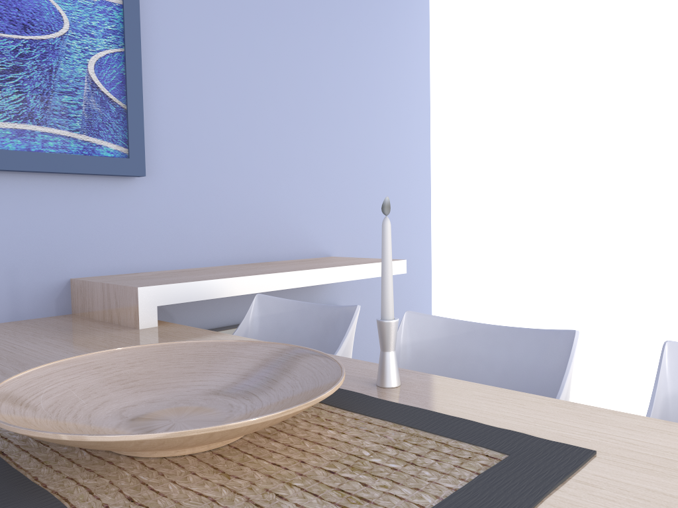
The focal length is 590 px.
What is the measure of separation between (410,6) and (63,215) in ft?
7.64

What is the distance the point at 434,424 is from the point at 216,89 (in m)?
1.92

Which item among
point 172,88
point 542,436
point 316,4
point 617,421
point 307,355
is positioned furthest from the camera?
point 316,4

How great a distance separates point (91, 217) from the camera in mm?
2048

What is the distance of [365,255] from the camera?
3142 millimetres

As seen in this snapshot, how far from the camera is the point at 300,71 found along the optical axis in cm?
276

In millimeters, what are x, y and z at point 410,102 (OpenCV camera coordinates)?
(412, -879, 3395)

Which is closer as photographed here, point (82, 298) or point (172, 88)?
point (82, 298)

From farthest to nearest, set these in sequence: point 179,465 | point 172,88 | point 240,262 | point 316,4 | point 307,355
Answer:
1. point 316,4
2. point 240,262
3. point 172,88
4. point 307,355
5. point 179,465

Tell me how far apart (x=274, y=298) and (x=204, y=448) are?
43.2 inches

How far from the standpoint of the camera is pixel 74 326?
1.76 metres

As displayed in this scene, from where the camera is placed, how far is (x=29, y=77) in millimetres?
1825

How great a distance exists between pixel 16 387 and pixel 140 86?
1496mm

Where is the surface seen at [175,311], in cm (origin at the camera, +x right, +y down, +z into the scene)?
(-64, 22, 230)

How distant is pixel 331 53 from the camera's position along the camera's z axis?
291cm

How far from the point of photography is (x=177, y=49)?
2.28 meters

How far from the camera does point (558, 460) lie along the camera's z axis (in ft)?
2.38

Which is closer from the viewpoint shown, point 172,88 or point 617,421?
point 617,421

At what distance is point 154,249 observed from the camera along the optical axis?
2.23 m

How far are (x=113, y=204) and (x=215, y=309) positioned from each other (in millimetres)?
608

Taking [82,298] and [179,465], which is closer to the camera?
[179,465]

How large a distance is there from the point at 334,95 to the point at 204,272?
1262 millimetres

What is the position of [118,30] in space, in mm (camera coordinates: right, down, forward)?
(-764, -773, 2031)
